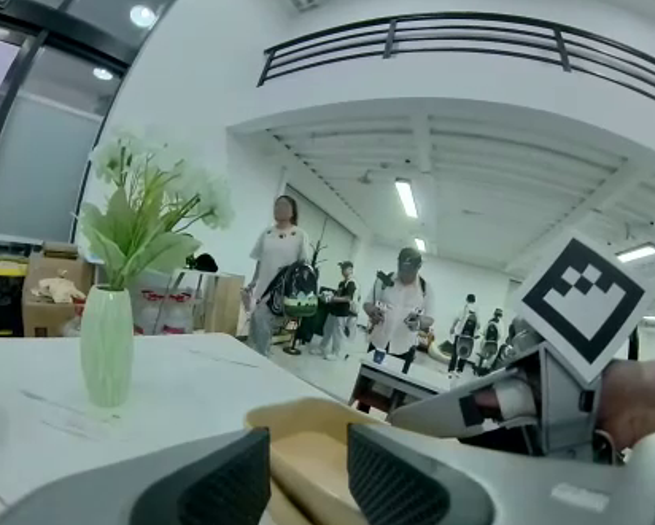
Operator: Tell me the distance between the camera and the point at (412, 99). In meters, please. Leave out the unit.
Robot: 1.6
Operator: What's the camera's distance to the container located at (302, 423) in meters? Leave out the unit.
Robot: 0.2
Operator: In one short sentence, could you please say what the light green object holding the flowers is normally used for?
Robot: It is a vase, normally used for holding and displaying flowers.
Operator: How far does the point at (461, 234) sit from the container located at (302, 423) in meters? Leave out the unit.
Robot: 5.2
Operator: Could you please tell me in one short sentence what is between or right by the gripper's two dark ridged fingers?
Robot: A pale yellow, tray-like object is between the gripper's fingers.
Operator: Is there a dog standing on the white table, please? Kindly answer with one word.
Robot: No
